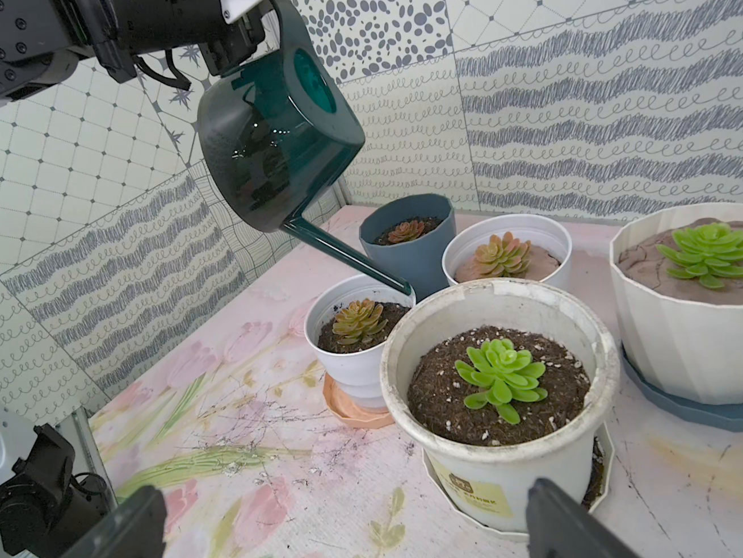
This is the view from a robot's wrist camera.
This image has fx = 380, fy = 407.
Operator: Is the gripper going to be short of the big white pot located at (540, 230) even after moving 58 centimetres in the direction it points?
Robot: No.
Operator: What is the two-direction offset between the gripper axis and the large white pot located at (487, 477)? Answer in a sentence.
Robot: Go 9.9 centimetres right and 13.8 centimetres down.
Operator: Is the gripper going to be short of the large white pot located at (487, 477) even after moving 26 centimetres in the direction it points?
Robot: No.
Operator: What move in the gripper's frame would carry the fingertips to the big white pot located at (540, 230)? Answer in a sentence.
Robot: The gripper should go 22.2 centimetres right, 5.4 centimetres down and 34.8 centimetres forward.
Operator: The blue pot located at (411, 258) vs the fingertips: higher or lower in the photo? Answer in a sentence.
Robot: The blue pot located at (411, 258) is higher in the photo.
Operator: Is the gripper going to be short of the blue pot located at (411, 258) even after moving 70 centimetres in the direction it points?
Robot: No.
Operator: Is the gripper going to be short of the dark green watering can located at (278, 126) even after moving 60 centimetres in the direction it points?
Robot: No.
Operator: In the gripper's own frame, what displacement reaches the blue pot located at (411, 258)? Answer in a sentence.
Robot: Measured from the fingertips in the gripper's frame, the blue pot located at (411, 258) lies 9.0 centimetres right, 10.8 centimetres down and 39.9 centimetres forward.
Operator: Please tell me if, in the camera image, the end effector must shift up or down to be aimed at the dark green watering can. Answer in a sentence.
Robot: Move up in the image.
